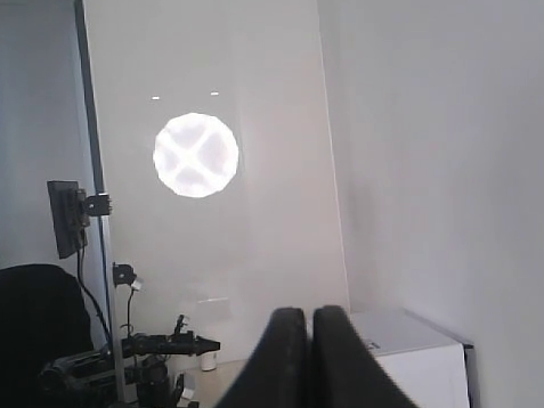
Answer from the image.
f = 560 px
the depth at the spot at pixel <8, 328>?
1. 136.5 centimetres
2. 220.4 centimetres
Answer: 2
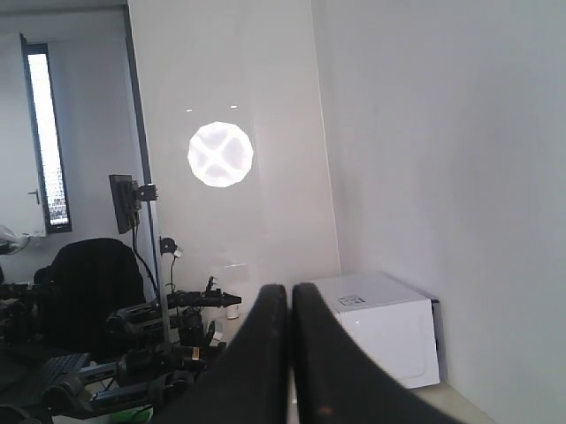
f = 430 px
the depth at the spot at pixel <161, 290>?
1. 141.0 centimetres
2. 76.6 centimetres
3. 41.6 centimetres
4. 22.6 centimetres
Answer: 1
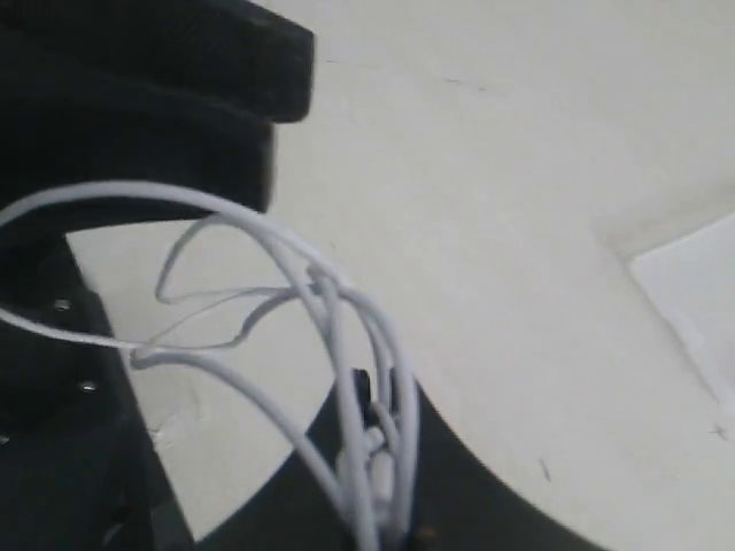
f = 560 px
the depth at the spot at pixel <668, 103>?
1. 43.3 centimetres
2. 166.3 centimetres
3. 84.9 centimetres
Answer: 1
